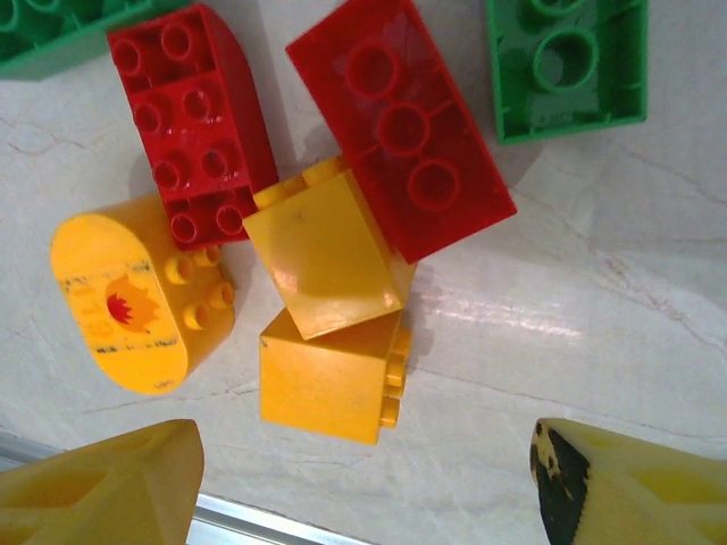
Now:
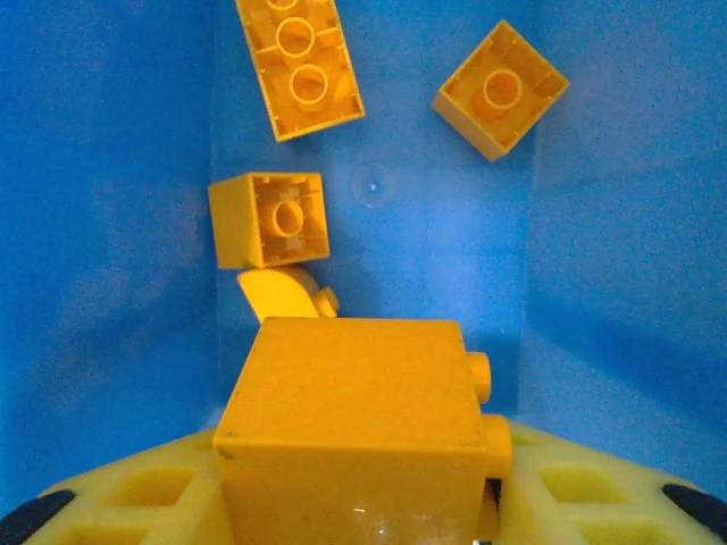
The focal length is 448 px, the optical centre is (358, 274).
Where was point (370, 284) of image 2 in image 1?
out of view
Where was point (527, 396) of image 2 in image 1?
out of view
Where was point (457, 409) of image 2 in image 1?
moved
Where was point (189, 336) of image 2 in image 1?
out of view
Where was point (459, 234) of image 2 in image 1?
out of view
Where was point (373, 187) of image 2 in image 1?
out of view
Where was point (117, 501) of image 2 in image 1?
on the gripper
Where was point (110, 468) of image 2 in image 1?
on the gripper
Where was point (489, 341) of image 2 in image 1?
out of view
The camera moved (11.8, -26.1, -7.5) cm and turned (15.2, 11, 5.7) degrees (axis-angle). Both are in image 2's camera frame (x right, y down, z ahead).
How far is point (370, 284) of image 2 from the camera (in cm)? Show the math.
Match in image 1: out of view, so can't triangulate
Depth ≈ 18.0 cm
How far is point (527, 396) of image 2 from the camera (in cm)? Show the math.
Match in image 1: out of view, so can't triangulate
Depth ≈ 17.6 cm
